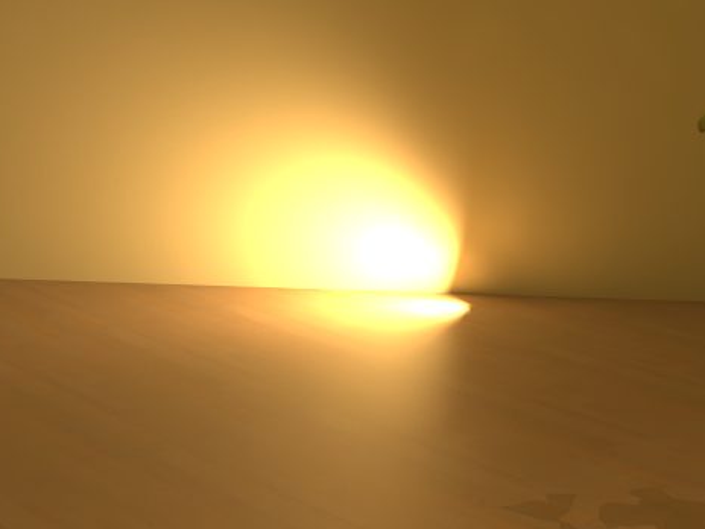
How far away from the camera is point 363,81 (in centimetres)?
386

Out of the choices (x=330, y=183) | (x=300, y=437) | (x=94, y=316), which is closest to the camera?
(x=300, y=437)

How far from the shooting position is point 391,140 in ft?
12.8

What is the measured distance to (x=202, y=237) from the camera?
398 centimetres

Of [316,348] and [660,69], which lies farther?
[660,69]

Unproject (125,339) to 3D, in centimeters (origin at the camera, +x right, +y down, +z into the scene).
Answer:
(-58, 19, 344)

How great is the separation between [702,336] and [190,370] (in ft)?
4.48

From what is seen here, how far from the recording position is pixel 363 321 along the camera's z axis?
3.66 m

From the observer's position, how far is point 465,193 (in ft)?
12.9

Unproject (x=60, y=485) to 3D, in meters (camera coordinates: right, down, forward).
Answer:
(-0.55, 0.41, 2.51)

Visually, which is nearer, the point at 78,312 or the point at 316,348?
the point at 316,348

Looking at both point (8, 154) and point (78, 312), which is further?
point (8, 154)

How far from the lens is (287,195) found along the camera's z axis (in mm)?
3943

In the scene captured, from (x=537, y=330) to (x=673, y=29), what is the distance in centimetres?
94

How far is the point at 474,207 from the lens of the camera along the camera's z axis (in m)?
3.93

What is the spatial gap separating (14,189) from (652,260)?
1887 mm

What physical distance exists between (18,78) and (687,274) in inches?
79.8

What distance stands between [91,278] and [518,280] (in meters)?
1.27

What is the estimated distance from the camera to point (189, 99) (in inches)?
153

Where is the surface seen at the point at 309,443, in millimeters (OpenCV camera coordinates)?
(-89, 364, 2756)

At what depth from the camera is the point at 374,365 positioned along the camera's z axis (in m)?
3.28

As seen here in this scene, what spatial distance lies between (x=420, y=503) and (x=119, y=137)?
72.7 inches

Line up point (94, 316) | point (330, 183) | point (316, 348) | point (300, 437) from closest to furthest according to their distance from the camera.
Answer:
1. point (300, 437)
2. point (316, 348)
3. point (94, 316)
4. point (330, 183)
